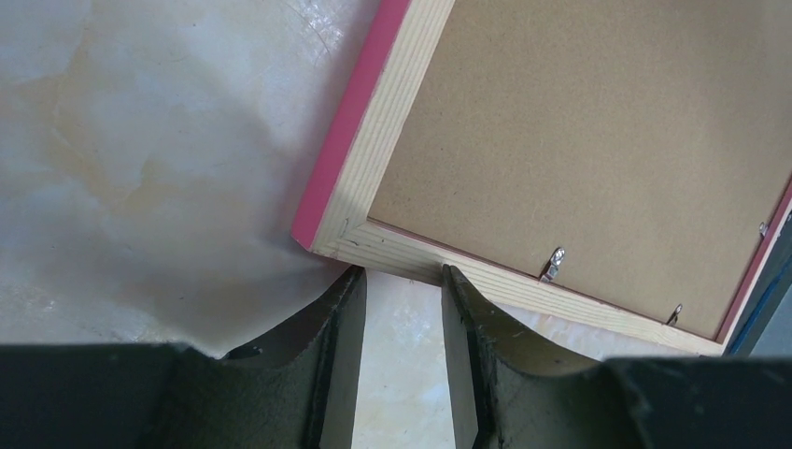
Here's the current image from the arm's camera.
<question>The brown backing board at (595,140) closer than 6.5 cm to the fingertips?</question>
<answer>Nope.</answer>
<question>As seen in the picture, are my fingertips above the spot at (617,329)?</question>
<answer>Yep.</answer>
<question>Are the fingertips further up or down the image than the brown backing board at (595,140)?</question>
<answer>Down.</answer>
